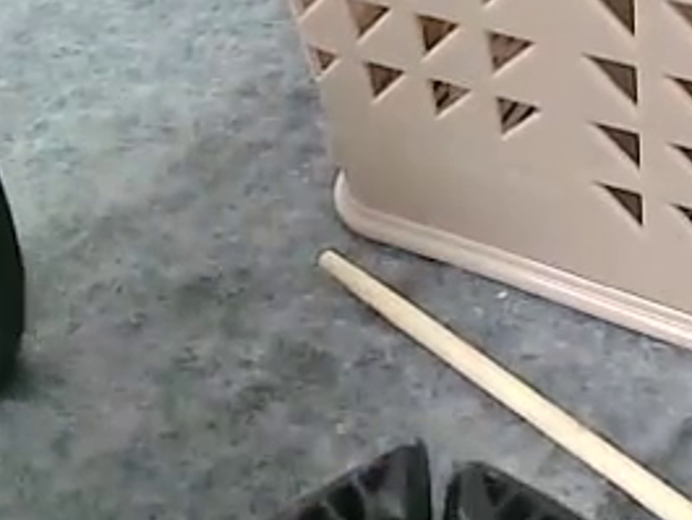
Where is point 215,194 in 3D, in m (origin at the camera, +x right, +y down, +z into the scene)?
(-0.030, -0.015, 0.284)

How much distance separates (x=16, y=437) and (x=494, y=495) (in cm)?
15.1

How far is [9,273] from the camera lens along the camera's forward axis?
0.246 metres

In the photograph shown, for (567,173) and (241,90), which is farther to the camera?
(241,90)

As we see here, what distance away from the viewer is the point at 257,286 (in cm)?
26.2

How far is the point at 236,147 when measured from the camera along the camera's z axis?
29.4 cm

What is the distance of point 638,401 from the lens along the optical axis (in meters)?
0.222

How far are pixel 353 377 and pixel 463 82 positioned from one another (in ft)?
0.207

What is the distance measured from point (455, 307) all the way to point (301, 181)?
0.056 m

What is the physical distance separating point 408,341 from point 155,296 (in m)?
0.059

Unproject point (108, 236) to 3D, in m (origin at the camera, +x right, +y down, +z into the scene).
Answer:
(-0.054, -0.005, 0.281)

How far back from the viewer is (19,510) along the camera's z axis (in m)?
0.235

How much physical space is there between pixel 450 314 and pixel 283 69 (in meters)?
0.098

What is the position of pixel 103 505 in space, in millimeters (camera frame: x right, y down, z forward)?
(-45, 46, 232)

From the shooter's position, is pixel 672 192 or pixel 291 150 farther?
pixel 291 150

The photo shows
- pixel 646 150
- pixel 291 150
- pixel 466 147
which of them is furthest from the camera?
pixel 291 150

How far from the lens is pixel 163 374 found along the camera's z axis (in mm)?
250

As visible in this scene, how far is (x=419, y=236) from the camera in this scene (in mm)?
266

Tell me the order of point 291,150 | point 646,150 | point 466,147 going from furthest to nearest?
point 291,150 > point 466,147 > point 646,150

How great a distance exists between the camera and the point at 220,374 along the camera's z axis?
0.247 metres

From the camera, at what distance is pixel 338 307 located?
0.832ft

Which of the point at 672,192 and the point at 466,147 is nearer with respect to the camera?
the point at 672,192

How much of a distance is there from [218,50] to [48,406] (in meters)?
0.114
